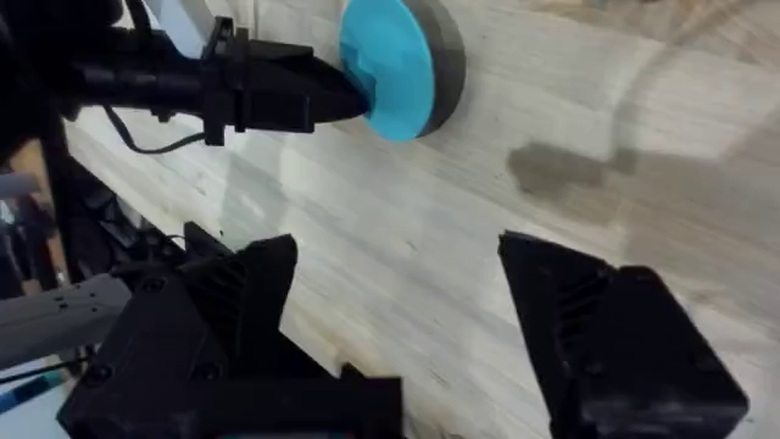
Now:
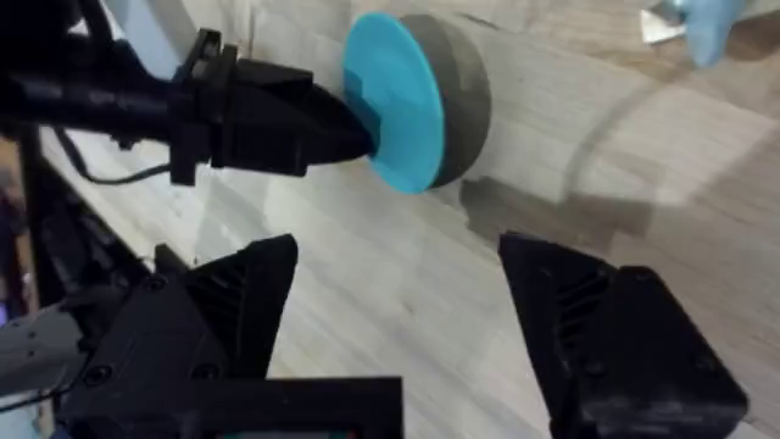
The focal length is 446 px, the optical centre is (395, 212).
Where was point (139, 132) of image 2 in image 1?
[174, 105]
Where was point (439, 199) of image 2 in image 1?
[427, 144]
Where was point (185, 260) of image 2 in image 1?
[212, 232]
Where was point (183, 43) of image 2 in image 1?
[205, 27]
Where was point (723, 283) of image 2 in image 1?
[653, 183]
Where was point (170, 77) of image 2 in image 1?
[198, 56]
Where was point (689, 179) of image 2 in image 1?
[620, 102]
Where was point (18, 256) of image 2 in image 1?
[51, 258]
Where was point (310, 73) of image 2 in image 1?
[310, 48]
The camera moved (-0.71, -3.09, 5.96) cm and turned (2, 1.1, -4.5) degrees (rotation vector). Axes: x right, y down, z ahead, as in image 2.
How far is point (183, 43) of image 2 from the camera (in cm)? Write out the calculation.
In image 1: (205, 27)
Lens distortion: small
Corrected for the turn = (205, 27) rotated by (-2, -1.1, 4.5) degrees = (212, 29)
Parallax in x = 212 − 183 = 29 px
Pixels from centre = 212 − 395 = -183 px
Depth = (focal length × move right − pixels from centre × move ahead) / parallax = (446 × (-0.71) − (-183) × 5.96) / 29 = (-316.66 − (-1090.68)) / 29 = 774.02 / 29 = 26.7 cm
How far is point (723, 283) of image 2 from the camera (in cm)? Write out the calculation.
In image 1: (653, 183)
Lens distortion: small
Corrected for the turn = (653, 183) rotated by (-2, -1.1, 4.5) degrees = (642, 219)
Parallax in x = 642 − 723 = -81 px
Pixels from centre = 642 − 395 = 247 px
Depth = (focal length × move right − pixels from centre × move ahead) / parallax = (446 × (-0.71) − 247 × 5.96) / (-81) = (-316.66 − 1472.12) / (-81) = -1788.78 / (-81) = 22.1 cm
